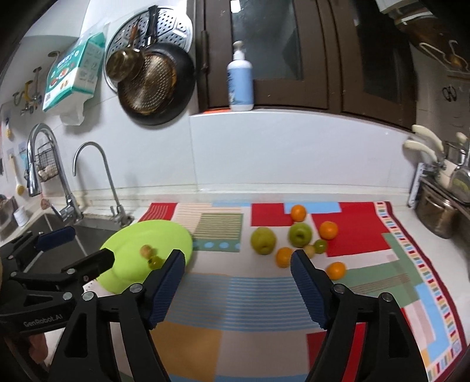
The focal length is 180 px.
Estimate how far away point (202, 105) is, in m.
0.446
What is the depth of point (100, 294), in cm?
22.1
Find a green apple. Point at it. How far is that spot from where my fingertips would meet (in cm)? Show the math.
Where the fingertips would meet: at (239, 252), depth: about 12.9 cm
Green apple: at (263, 238), depth: about 31.4 cm
Ahead = object depth - fingertip depth = 31.4 - 12.9 = 18.5 cm
Right of the fingertips: about 4.5 cm
Down from the fingertips: about 2.7 cm
Distance = sqrt(ahead^2 + right^2 + down^2) = sqrt(18.5^2 + 4.5^2 + 2.7^2) = 19.2 cm
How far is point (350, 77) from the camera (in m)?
0.353
